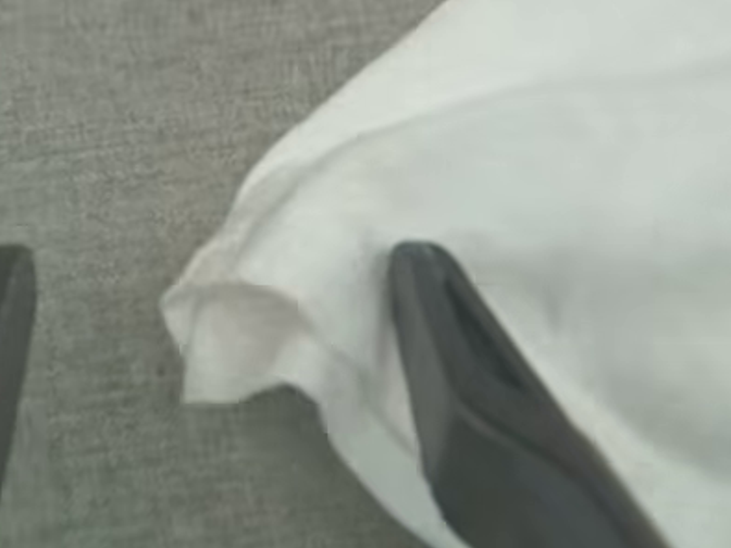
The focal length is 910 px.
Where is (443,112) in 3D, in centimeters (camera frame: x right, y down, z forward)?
(1.1, -2.3, 13.2)

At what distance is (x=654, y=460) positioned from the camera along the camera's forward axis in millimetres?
127

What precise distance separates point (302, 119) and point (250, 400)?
0.041m

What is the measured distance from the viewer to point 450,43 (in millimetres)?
137

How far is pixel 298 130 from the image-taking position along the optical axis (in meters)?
0.127

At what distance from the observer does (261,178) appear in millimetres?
125

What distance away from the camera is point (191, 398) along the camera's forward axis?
0.384 feet

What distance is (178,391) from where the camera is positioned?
120 mm

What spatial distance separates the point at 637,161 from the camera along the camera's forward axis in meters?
0.131

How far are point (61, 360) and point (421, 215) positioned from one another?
0.052m

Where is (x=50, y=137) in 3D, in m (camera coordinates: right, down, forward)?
(-0.045, -0.020, 0.124)

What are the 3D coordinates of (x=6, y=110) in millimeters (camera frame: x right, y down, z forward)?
(-52, -24, 123)

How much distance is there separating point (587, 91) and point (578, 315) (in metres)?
0.033

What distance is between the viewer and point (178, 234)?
12.4 centimetres

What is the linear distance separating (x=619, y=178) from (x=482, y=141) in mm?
19

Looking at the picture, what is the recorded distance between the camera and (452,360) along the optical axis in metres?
0.091
